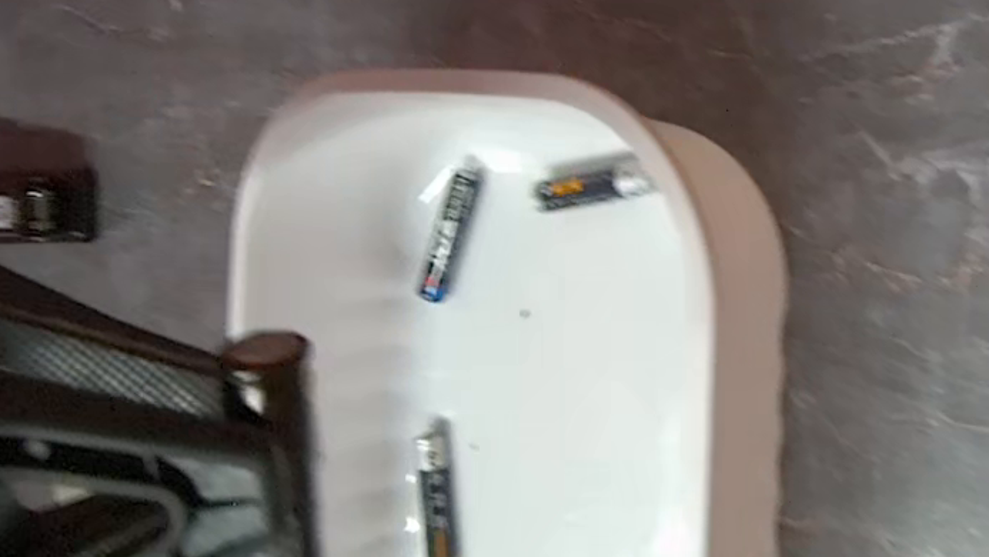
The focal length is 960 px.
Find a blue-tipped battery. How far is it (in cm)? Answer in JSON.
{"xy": [471, 177], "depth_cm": 31.4}
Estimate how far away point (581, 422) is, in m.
0.29
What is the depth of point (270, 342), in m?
0.15
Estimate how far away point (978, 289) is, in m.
0.23
